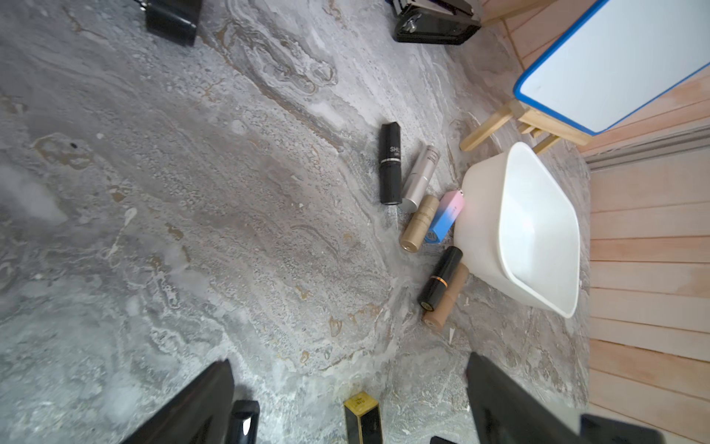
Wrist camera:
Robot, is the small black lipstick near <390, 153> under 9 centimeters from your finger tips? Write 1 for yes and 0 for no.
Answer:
0
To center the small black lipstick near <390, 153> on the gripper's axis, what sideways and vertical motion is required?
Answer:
4.1 centimeters to the right, 3.9 centimeters up
